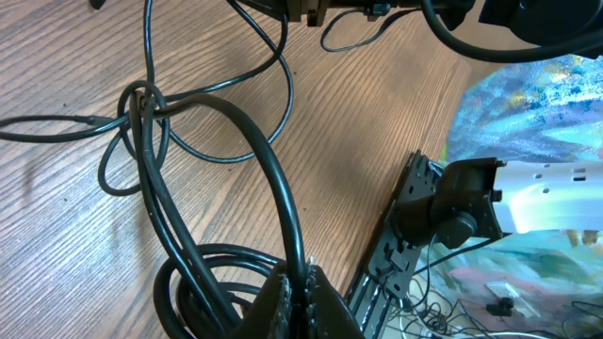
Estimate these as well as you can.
Please identify which of point (16, 288) and point (56, 61) is nearest the camera.
Answer: point (16, 288)
Please identify which of point (217, 217) and point (305, 40) is nearest the camera.
Answer: point (217, 217)
Say the depth of point (187, 193). In millimetres, please.
Answer: 337
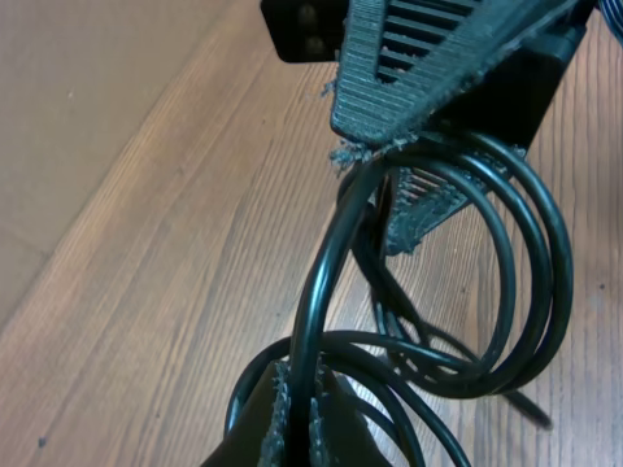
Please identify which of point (334, 118) and point (447, 240) is nearest the camera.
Answer: point (334, 118)
Please identify which of point (322, 96) and point (152, 411) is nearest the camera.
Answer: point (152, 411)
Say the depth of point (441, 292). In millimetres, please.
Answer: 388
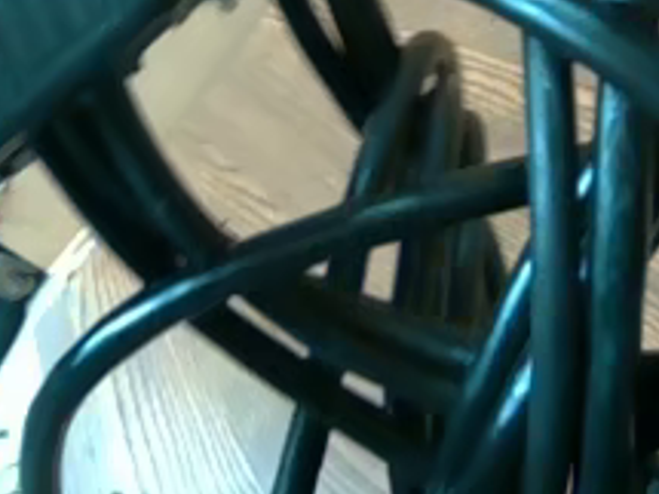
Please identify which of point (4, 197) and point (222, 299) is nearest the camera.
Answer: point (222, 299)
Please identify which of point (47, 268) and point (274, 470) is nearest the camera.
Answer: point (274, 470)
Say the depth of point (41, 461). In millimetres, please.
Answer: 118
